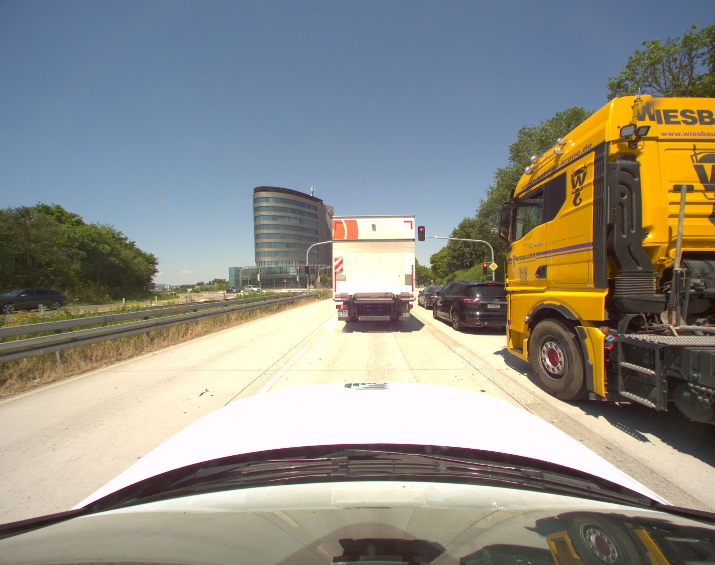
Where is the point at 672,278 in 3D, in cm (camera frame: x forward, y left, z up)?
(280, -324, 2)

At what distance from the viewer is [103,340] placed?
18.8ft

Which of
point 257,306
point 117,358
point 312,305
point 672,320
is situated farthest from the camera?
point 312,305

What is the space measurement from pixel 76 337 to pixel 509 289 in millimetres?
8305

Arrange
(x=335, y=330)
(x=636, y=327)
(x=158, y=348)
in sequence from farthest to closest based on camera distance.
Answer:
(x=335, y=330) > (x=158, y=348) > (x=636, y=327)

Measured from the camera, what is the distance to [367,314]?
28.6 feet

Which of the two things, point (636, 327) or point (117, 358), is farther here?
point (117, 358)

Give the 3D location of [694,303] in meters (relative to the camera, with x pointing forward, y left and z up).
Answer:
(3.09, -3.84, -0.26)

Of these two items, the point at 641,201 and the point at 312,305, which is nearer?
the point at 641,201

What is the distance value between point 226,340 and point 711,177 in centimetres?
933

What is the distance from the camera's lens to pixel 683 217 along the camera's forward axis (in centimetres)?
293

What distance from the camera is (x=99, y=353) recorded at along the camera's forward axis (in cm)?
572

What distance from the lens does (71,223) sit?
27.9m

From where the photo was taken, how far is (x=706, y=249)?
9.65 ft

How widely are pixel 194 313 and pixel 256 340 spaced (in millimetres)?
4329

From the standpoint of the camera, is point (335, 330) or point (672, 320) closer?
point (672, 320)

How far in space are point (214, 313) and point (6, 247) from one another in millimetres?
24141

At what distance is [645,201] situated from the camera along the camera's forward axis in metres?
2.94

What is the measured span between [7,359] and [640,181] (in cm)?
906

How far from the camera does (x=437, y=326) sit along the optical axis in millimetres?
9432

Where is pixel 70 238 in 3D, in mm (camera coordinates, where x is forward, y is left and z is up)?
(27087, 29538, 4235)

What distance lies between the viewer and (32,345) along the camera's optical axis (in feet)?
14.8

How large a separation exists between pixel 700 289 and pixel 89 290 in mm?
37304
